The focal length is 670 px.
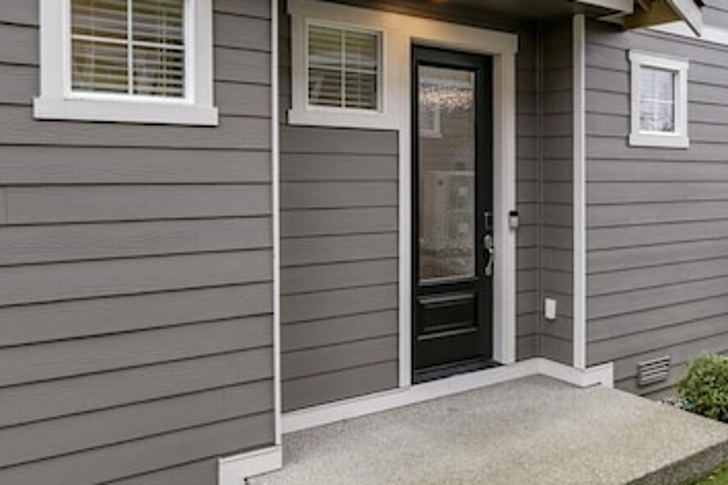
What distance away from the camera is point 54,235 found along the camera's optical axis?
3276mm

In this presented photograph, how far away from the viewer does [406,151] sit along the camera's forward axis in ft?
14.8

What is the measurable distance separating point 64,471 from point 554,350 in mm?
3295

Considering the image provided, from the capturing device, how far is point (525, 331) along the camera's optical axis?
17.0 ft

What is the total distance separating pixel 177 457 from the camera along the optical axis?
357cm

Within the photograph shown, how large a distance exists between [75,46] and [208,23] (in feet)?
1.98

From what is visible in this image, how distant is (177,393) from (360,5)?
8.32ft

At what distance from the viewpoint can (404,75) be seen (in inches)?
176

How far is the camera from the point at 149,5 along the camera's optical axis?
3.44 metres

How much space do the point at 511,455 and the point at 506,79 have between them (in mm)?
2709

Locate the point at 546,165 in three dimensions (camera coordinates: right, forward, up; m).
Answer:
(1.43, 5.10, 0.60)

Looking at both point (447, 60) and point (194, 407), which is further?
point (447, 60)

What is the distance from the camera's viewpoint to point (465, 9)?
183 inches

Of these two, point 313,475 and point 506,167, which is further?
point 506,167

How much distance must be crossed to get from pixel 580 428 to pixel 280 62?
2.88m

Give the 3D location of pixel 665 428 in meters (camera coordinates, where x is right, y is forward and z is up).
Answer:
(1.85, 3.99, -1.15)

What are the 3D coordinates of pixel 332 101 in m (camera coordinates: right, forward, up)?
(-0.19, 4.31, 0.90)

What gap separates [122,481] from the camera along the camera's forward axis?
3456mm

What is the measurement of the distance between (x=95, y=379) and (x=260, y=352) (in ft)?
2.50

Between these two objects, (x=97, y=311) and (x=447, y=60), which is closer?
(x=97, y=311)

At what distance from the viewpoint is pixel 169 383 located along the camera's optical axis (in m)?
3.53
